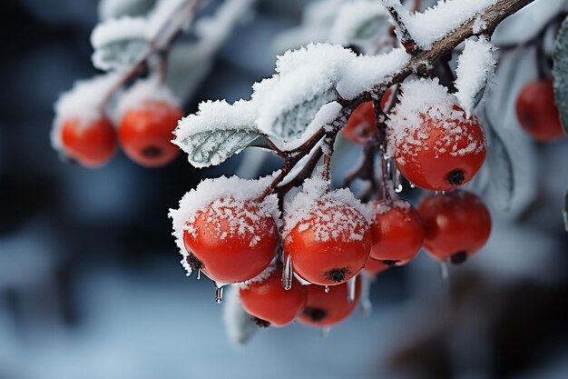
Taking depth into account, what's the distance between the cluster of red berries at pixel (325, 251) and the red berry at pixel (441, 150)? 16 mm
